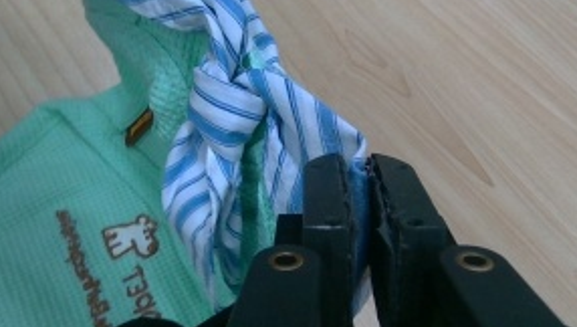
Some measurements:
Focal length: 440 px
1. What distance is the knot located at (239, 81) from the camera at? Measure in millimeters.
99 millimeters.
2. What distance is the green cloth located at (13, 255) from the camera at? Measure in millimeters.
201 millimeters.
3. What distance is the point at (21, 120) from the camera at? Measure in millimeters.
231 millimeters.
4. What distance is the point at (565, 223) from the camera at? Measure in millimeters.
239 millimeters.
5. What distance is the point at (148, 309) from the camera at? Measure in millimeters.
193 millimeters.
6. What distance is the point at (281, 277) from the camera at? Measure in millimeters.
64 millimeters.
